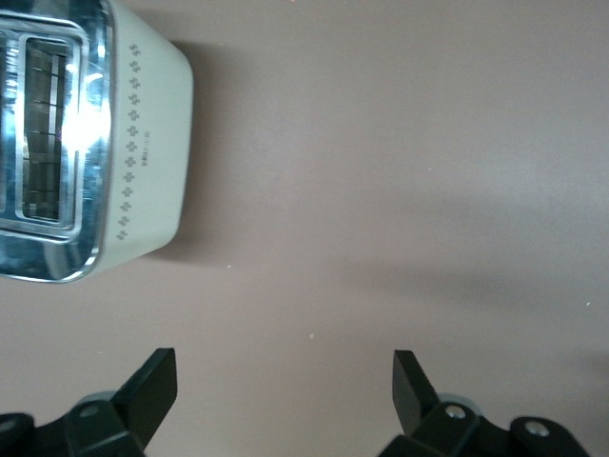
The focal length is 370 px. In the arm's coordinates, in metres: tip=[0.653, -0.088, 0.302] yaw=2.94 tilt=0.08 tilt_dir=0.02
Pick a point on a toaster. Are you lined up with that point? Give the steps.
Toaster: at (86, 151)
Spot straight below the gripper: (319, 256)
Offset right in the picture: about -0.171 m
Offset up in the picture: about 0.115 m
Picture right, in the arm's axes = (cos(yaw), sin(yaw)) = (cos(2.94), sin(2.94)) = (-0.980, 0.200)
Picture up, in the arm's axes = (-sin(yaw), cos(yaw)) = (-0.200, -0.980)
Move = offset right * picture right + offset up * picture up = -0.171 * (-0.980, 0.200) + 0.115 * (-0.200, -0.980) = (0.145, -0.147) m
Target = tip + move = (0.653, -0.088) + (0.145, -0.147) = (0.798, -0.235) m
Length of the move = sqrt(0.145^2 + (-0.147)^2) = 0.206 m
Lined up (within 0.02 m)? 0.206 >= 0.02, so no
